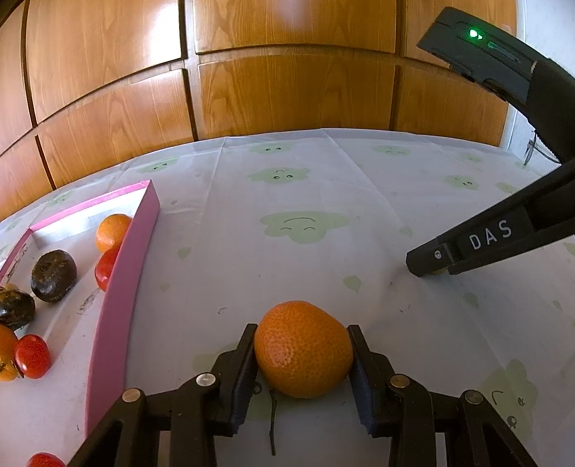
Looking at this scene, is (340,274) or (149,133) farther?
(149,133)

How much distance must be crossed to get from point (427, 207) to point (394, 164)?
0.11 m

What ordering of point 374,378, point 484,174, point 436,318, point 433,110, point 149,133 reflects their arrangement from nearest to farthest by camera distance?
point 374,378
point 436,318
point 484,174
point 149,133
point 433,110

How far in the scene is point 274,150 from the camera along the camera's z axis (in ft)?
1.14

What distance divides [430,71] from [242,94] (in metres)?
0.39

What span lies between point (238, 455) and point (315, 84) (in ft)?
1.66

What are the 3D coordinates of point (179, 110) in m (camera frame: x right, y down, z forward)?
(-0.198, -0.231, 0.400)

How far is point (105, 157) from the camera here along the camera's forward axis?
0.41 m

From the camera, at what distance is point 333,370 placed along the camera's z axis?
8.0 cm

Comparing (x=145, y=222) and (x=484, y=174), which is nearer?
(x=145, y=222)

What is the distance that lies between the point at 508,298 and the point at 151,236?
0.947 ft

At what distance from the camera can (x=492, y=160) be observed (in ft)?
1.27

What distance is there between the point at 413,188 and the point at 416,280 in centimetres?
14.7

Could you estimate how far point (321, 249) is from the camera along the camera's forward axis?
0.18m

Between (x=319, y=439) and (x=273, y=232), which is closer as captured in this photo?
(x=319, y=439)

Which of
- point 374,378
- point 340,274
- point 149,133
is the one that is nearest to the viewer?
point 374,378

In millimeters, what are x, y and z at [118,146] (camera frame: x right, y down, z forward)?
(-337, -183, 406)

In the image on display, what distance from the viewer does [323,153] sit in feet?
1.10

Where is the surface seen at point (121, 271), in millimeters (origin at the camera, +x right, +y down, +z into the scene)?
(-98, 19, 126)

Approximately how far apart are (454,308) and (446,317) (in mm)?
10

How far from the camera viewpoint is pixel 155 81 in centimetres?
35.6

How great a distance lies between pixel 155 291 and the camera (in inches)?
5.82

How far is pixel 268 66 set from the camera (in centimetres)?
38.2
